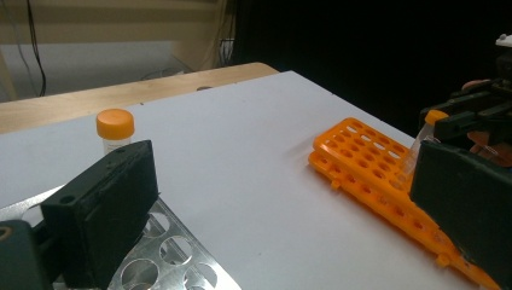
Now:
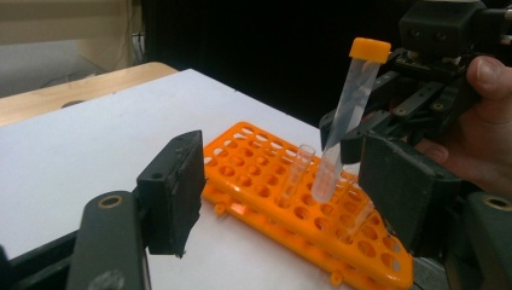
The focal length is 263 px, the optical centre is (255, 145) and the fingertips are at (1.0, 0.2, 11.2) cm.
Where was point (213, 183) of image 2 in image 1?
[334, 160]
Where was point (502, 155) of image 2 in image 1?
out of view
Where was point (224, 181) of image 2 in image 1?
[345, 160]
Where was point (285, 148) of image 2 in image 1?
[391, 144]
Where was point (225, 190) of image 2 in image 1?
[344, 168]
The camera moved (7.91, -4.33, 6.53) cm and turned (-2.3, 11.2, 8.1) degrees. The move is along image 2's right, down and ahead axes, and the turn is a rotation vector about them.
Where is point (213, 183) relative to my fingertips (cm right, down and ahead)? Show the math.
Match in image 1: (334, 160)
Lens distortion: small
Corrected for the turn = (334, 160) rotated by (2.3, -11.2, -8.1) degrees = (281, 142)
Parallax in x = 281 - 213 = 68 px
Pixels from centre = 281 - 255 = 26 px
Depth = (focal length * move right - pixels from centre * move ahead) / parallax = (263 * 7.91 - 26 * 6.53) / 68 = (2080.33 - 169.78) / 68 = 1910.55 / 68 = 28.1 cm
Right of the camera = (x - centre x) * depth / focal length = (213 - 255) * 28.1 / 263 = -4.5 cm
Down from the camera = (y - centre y) * depth / focal length = (183 - 145) * 28.1 / 263 = 4.1 cm
Offset = (right, down, depth) - fingertips = (-4.5, 4.1, 28.1) - (1.0, 0.2, 11.2) = (-5.5, 3.9, 16.9) cm
Is that point where the fingertips would close? no
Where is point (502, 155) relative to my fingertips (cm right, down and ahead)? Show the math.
Match in image 1: out of view, so can't triangulate
Depth ~ 20.8 cm
Right of the camera ~ 19.8 cm
Down from the camera ~ 0.8 cm
Offset = (right, down, depth) - fingertips = (19.8, 0.8, 20.8) - (1.0, 0.2, 11.2) = (18.8, 0.6, 9.6) cm
Is that point where the fingertips would close? no
